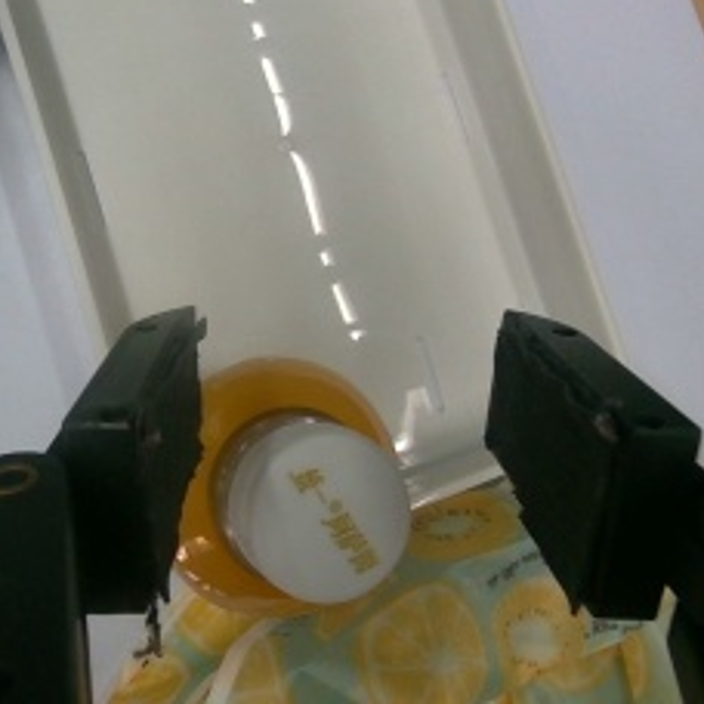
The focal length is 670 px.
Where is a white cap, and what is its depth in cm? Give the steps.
Pixel: (322, 526)
Endpoints: (277, 585), (354, 430)
Span in pixels = √((354 - 277)² + (585 - 430)²) = 173 px
Physical span ≈ 3.4 cm
Depth = focal length × physical span / span in pixels = 670 × 3.4 / 173 = 13.2 cm
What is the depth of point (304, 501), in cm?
13.3
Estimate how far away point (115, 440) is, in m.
0.072
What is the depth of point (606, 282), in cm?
32.6
